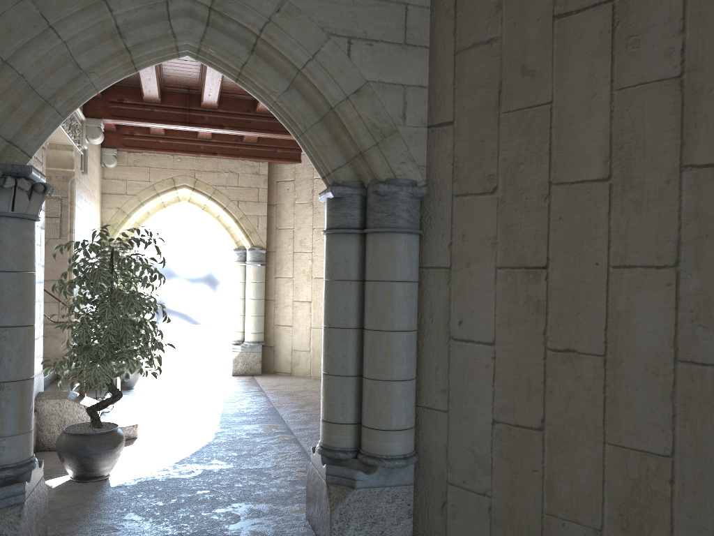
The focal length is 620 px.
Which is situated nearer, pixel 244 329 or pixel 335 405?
pixel 335 405

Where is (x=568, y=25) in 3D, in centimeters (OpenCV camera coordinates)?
(85, -109, 249)

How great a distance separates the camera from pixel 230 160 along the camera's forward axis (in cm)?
836

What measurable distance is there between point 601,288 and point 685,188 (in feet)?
1.51

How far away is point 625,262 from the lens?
233cm

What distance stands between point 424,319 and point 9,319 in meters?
1.84

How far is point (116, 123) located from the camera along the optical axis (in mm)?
6588

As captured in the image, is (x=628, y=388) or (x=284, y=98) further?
(x=284, y=98)

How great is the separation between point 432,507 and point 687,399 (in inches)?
51.7

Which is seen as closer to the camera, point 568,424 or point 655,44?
point 655,44

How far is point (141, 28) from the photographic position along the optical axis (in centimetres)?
272

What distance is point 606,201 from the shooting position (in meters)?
2.38

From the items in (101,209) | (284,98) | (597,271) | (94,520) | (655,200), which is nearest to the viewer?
(655,200)

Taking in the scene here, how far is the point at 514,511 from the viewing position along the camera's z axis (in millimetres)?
2660

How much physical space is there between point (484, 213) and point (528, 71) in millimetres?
620

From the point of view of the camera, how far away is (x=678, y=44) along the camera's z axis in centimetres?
220

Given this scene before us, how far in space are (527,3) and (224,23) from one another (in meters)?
1.32

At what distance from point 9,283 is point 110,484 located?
1.73 metres

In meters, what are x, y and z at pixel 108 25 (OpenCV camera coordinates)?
(-1.05, -1.14, 2.60)

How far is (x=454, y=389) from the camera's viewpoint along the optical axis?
289 cm

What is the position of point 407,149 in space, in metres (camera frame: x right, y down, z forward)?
(0.24, -0.69, 2.91)

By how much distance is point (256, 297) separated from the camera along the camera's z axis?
8.47 meters

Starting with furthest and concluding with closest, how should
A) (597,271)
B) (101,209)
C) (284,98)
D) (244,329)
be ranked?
1. (244,329)
2. (101,209)
3. (284,98)
4. (597,271)
